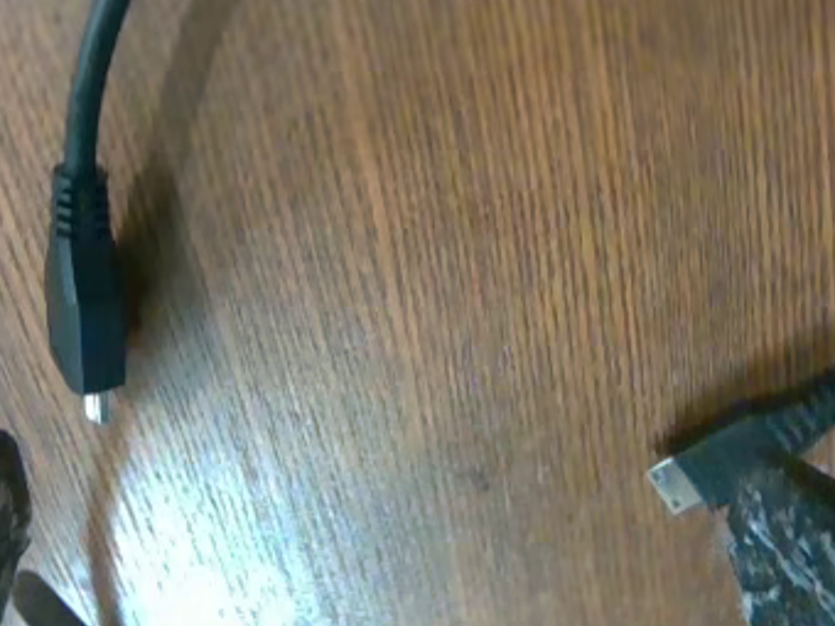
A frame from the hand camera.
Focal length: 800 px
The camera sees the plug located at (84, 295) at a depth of 151 mm.
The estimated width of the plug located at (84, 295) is 14 mm.
